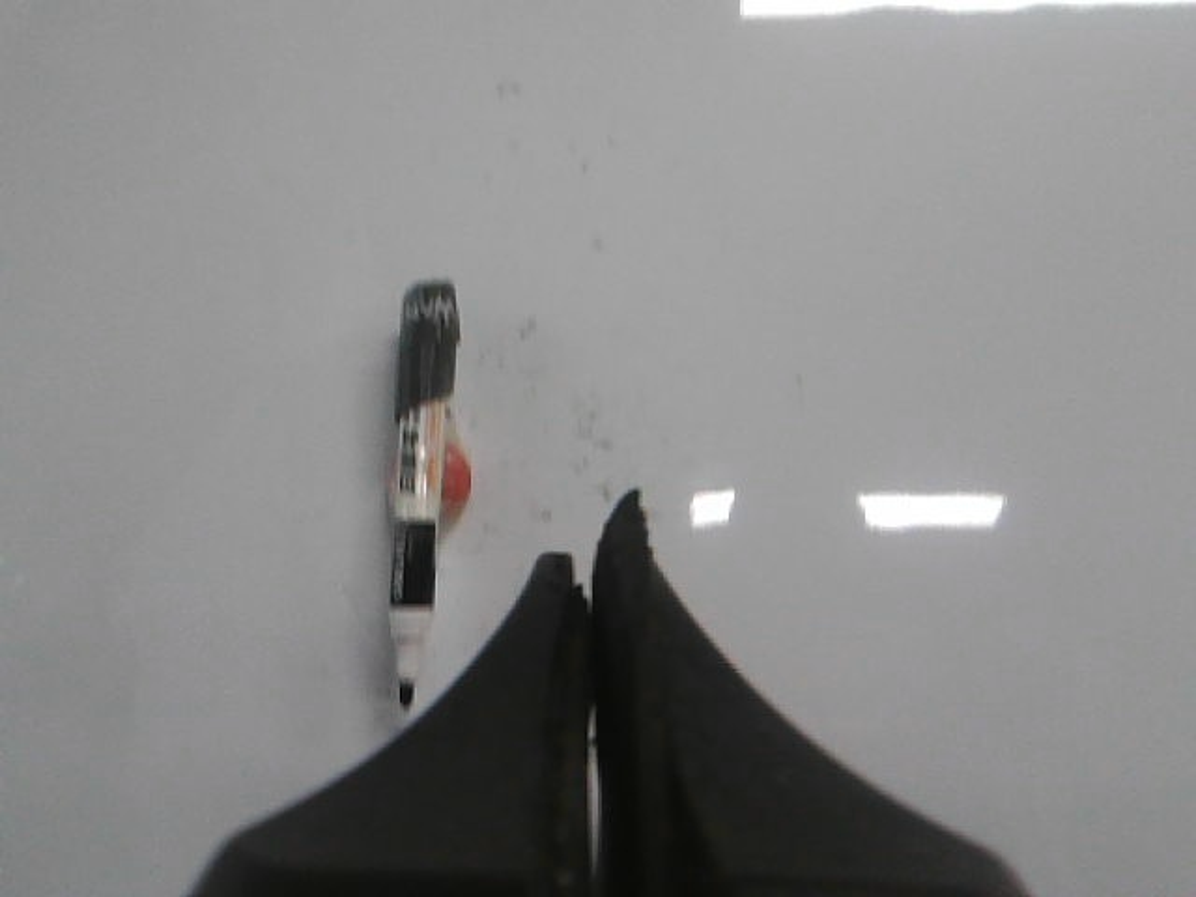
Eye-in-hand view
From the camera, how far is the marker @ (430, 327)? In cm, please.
31.9
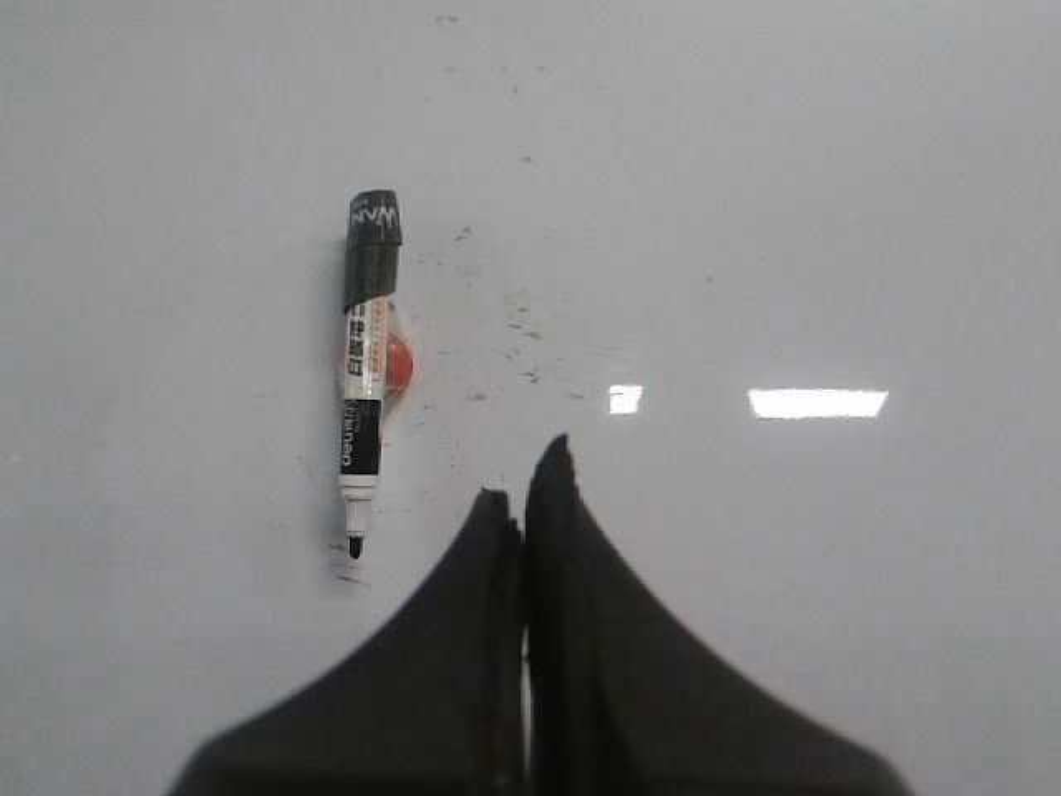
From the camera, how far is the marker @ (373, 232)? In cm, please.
30.9
